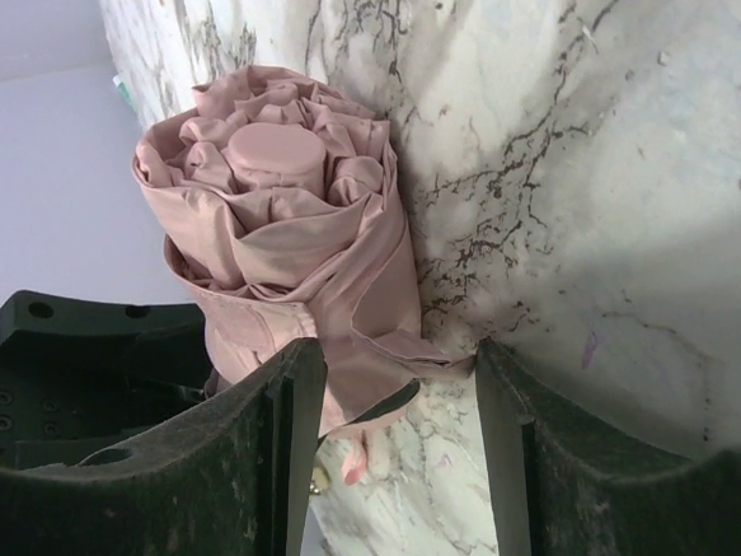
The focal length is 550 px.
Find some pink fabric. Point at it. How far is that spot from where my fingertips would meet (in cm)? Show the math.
Where the fingertips would meet: pixel (399, 352), depth ≈ 14.9 cm
Pink fabric: pixel (267, 167), depth ≈ 12.8 cm
Forward = object depth - fingertip depth = 12.8 - 14.9 = -2.1 cm
Right of the fingertips ≈ -3.0 cm
Down from the fingertips ≈ -4.5 cm
Distance = √(forward² + right² + down²) = √((-2.1)² + (-3.0)² + (-4.5)²) = 5.8 cm
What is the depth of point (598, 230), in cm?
10.0
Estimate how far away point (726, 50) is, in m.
0.069
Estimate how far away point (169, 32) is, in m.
0.351
